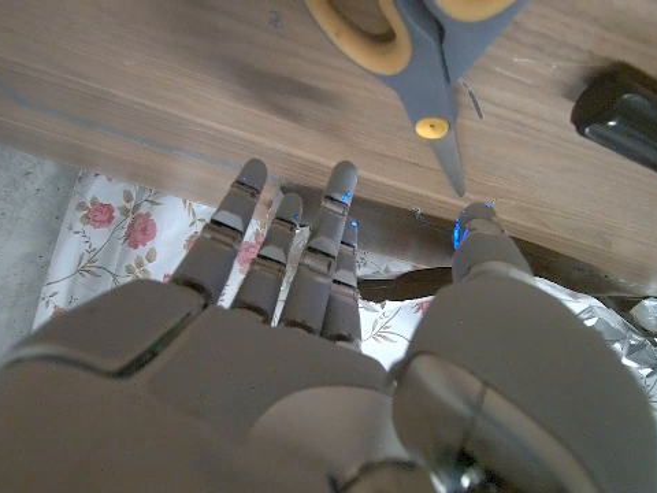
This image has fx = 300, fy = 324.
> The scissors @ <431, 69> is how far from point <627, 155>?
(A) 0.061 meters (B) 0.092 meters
B
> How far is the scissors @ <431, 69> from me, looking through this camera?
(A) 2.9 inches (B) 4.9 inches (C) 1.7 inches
B
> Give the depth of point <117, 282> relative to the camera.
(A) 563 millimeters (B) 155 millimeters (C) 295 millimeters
A
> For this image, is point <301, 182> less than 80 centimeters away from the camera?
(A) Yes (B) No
A
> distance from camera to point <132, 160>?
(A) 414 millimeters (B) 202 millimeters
A
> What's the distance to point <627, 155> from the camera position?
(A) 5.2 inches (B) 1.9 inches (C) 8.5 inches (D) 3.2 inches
A
